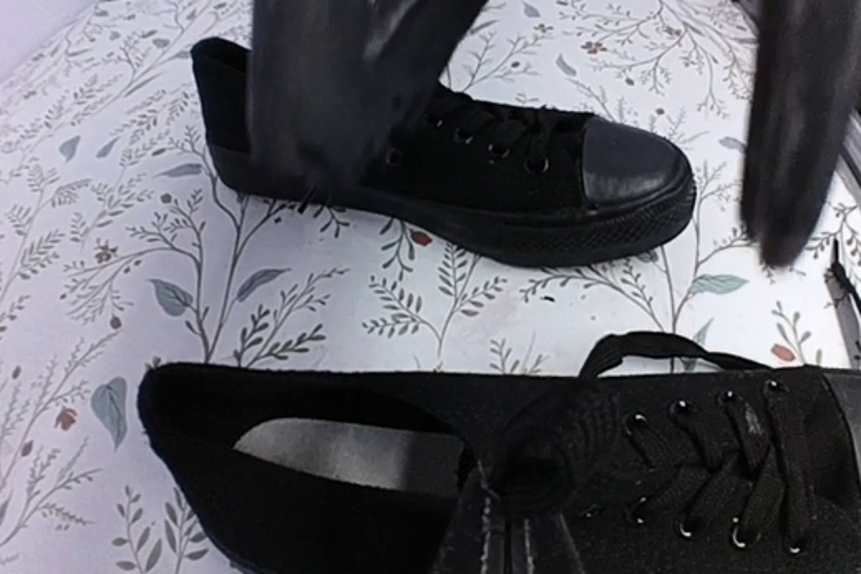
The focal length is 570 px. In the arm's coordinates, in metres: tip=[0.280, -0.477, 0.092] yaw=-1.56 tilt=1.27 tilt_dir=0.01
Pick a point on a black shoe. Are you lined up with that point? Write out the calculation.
Black shoe: at (528, 186)
Spot straight below the gripper: (505, 573)
Offset right in the picture ≈ 0.009 m
Offset up in the picture ≈ 0.139 m
Picture right, in the arm's axes = (cos(yaw), sin(yaw)) = (cos(-1.56), sin(-1.56)) = (0.011, -1.000)
Picture up, in the arm's axes = (-sin(yaw), cos(yaw)) = (1.000, 0.011)
Move = offset right · picture right + offset up · picture up = 0.009 · (0.011, -1.000) + 0.139 · (1.000, 0.011) = (0.139, -0.007) m
Target = tip + move = (0.280, -0.477) + (0.139, -0.007) = (0.419, -0.484) m
Distance to move = √(0.139² + (-0.007)²) = 0.139 m
Lined up (within 0.02 m)? 0.139 ≥ 0.02, so no
